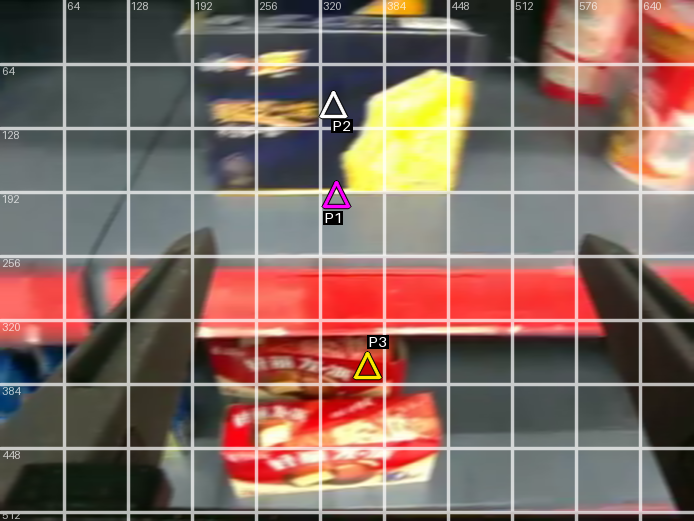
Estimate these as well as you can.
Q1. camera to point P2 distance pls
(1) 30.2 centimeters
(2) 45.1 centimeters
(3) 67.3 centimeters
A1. (1) 30.2 centimeters

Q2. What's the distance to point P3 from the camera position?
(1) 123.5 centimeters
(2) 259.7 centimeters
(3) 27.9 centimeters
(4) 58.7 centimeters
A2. (4) 58.7 centimeters

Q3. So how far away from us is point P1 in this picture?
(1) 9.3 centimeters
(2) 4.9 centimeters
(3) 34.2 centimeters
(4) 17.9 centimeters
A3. (3) 34.2 centimeters

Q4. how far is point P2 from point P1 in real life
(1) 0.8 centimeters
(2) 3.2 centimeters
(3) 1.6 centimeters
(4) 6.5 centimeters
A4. (4) 6.5 centimeters

